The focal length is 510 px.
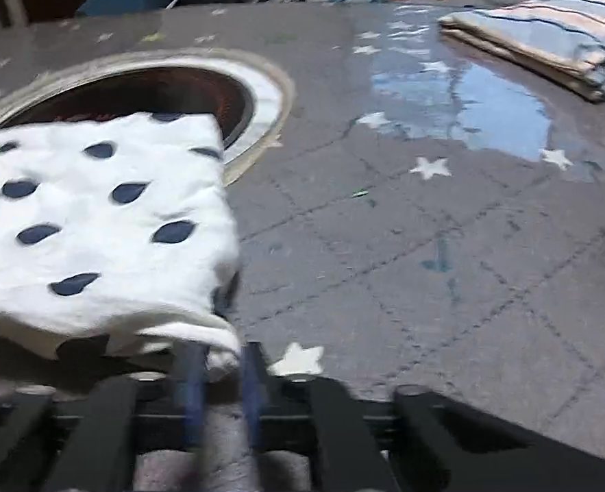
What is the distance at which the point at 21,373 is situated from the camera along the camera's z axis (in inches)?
7.51

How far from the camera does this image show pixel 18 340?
0.17m

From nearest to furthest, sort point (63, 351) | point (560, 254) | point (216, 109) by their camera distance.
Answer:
point (63, 351)
point (560, 254)
point (216, 109)

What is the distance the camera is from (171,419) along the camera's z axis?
0.282 feet

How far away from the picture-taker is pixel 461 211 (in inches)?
10.29

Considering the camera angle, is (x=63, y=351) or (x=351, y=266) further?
(x=351, y=266)

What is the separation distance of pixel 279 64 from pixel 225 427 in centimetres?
35.2

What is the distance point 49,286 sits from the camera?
0.18 metres

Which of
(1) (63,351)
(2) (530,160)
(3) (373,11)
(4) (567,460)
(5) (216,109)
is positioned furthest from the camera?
(3) (373,11)

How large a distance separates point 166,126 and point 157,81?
6.58 inches

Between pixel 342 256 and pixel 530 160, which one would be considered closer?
pixel 342 256

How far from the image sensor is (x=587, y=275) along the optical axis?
22.0 centimetres

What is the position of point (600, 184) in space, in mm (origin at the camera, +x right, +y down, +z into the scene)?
(188, -36, 275)

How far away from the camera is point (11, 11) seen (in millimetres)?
2393

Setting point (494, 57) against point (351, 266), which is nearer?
point (351, 266)

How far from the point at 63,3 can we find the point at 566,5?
2937 millimetres

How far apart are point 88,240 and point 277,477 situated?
5.05 inches

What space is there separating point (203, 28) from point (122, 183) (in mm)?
378

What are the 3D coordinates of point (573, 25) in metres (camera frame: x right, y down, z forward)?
(0.251, -0.190, 0.376)

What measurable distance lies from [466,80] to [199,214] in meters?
0.28

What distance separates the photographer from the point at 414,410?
0.09m

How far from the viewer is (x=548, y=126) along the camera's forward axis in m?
0.33

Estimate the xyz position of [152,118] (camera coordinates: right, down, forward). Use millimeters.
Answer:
(-95, -82, 306)
